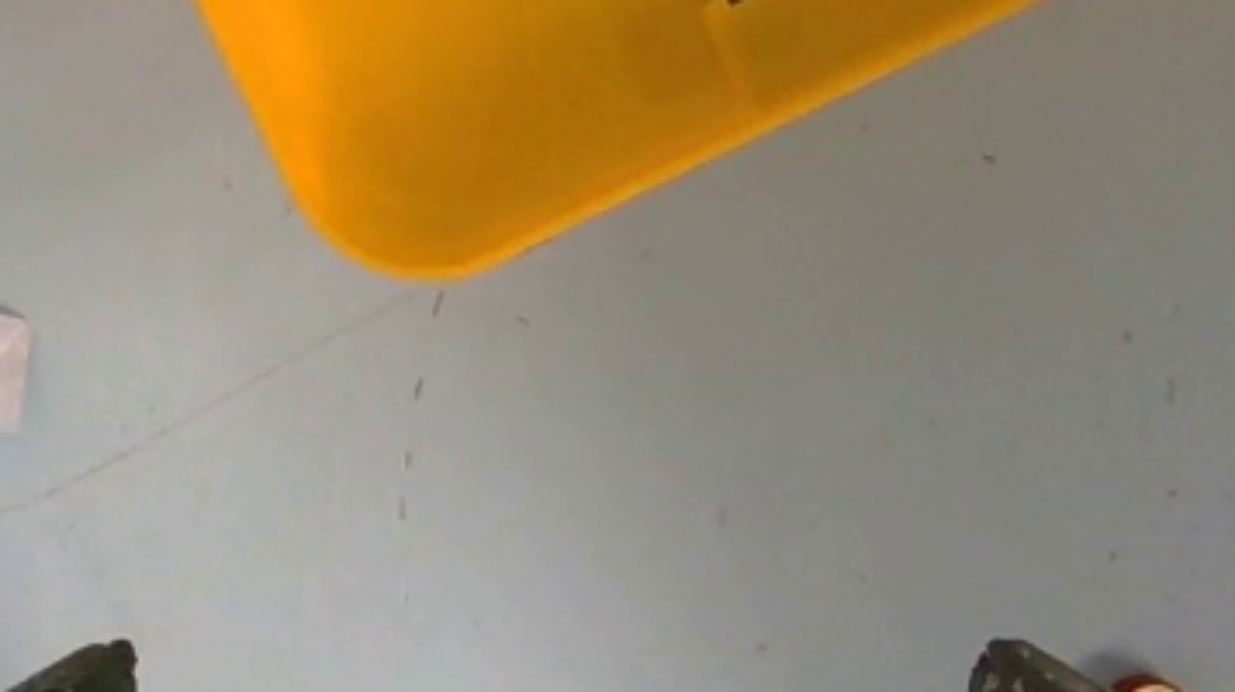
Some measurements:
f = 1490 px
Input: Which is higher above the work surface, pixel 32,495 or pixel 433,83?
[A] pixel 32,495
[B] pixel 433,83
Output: [B] pixel 433,83
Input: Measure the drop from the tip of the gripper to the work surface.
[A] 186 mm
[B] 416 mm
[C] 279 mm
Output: [A] 186 mm
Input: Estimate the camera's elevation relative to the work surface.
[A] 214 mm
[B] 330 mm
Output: [B] 330 mm
